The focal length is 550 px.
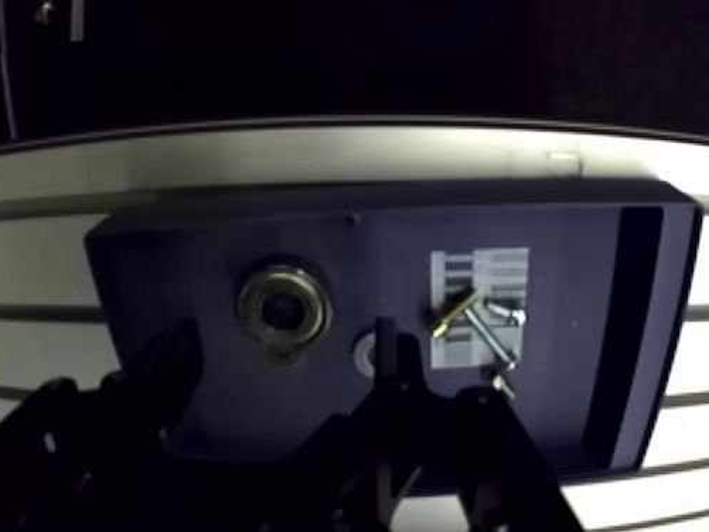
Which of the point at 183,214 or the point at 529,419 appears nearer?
the point at 183,214

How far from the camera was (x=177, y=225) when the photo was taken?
16.3 cm

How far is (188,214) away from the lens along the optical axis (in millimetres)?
171

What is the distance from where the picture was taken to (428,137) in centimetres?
18.0

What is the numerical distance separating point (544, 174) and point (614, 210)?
0.030m

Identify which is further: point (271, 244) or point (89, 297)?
point (89, 297)

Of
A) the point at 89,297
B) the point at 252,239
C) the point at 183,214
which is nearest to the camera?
the point at 183,214

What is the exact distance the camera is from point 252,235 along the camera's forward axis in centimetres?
19.1

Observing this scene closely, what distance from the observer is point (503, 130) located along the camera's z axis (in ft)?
0.582

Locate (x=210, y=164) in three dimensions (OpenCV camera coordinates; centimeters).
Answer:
(-5.2, -3.6, 18.7)

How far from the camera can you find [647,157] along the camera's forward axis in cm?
17.7

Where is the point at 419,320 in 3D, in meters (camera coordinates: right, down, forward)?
(0.024, 0.020, 0.202)

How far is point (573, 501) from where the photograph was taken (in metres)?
0.254

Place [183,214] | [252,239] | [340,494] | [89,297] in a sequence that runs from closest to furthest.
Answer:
1. [340,494]
2. [183,214]
3. [252,239]
4. [89,297]

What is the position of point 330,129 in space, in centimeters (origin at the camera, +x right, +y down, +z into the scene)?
(-0.8, -4.6, 18.1)

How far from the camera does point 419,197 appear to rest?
0.545 ft

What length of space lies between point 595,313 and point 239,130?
0.492 ft

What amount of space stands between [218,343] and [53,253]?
3.24 inches

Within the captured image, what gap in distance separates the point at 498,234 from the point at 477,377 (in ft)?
0.202

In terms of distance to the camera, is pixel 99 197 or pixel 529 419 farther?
pixel 529 419

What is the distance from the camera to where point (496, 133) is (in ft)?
0.583

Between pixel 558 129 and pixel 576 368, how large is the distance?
0.099 meters

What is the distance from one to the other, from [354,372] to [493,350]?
0.056 meters
